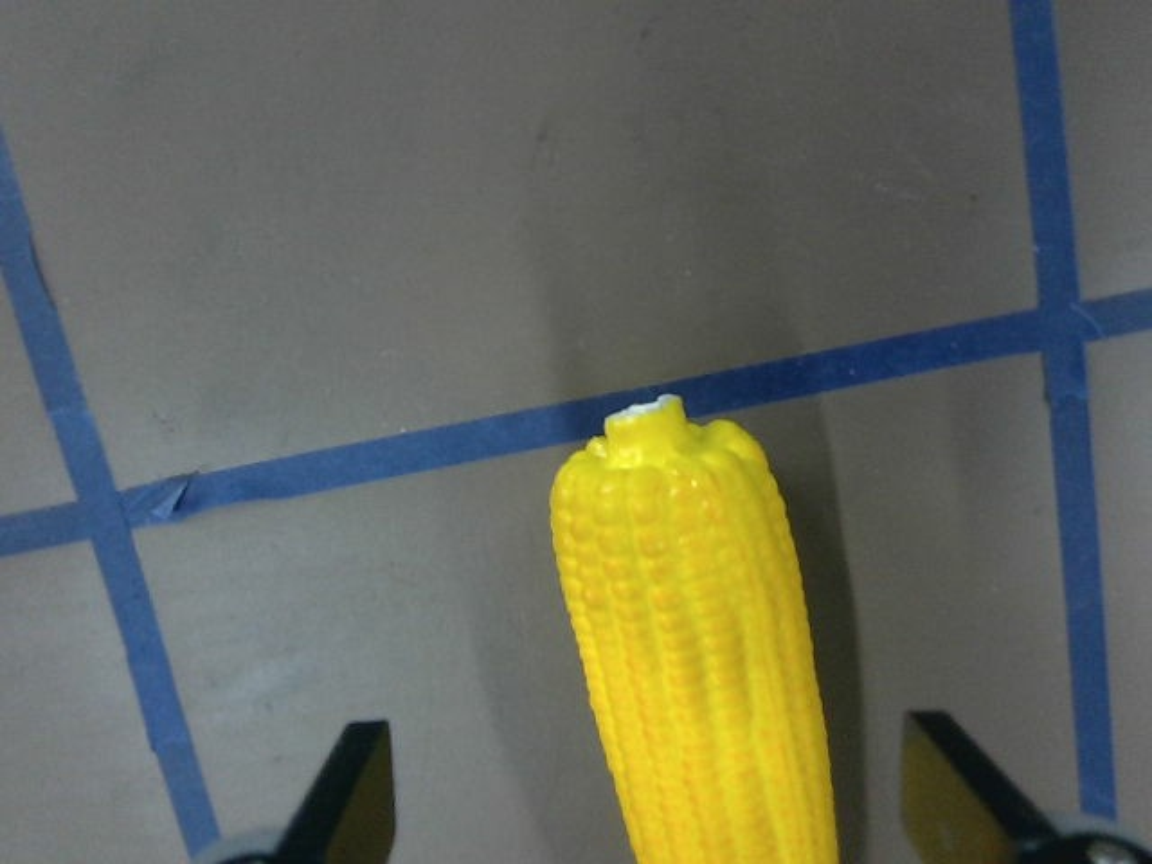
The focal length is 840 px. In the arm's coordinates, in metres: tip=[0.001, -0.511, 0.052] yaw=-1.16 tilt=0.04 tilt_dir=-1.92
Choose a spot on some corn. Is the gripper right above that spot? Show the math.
Corn: pixel (677, 566)
Where the gripper would land: (636, 707)
Error right in the picture ≈ 0.008 m
Error up in the picture ≈ 0.031 m
Picture right, in the arm's axes = (cos(yaw), sin(yaw)) = (cos(-1.16), sin(-1.16)) = (0.399, -0.917)
Picture up, in the arm's axes = (-sin(yaw), cos(yaw)) = (0.917, 0.399)
Move = error right × picture right + error up × picture up = 0.008 × (0.399, -0.917) + 0.031 × (0.917, 0.399) = (0.032, 0.005) m
Goal = tip + move = (0.001, -0.511) + (0.032, 0.005) = (0.033, -0.506) m
Length of the move = √(0.032² + 0.005²) = 0.032 m
Lined up (within 0.02 m)? 0.032 ≥ 0.02, so no
